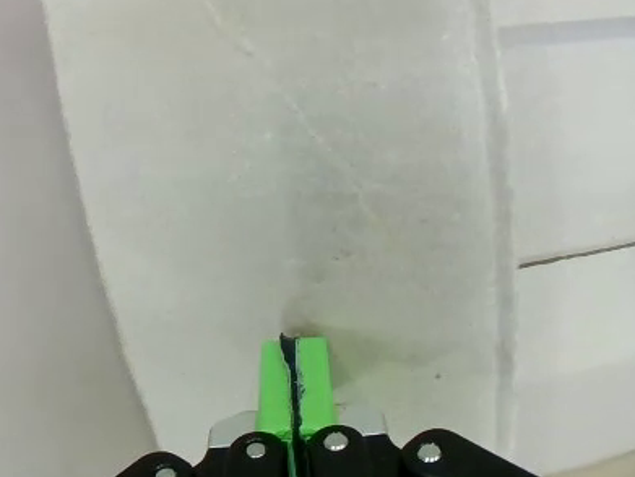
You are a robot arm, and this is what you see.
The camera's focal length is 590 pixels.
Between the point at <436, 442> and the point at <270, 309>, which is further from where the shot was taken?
The point at <270, 309>

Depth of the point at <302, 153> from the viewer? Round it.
14 cm

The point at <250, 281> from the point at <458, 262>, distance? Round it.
5 cm

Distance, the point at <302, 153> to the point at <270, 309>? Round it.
4 cm

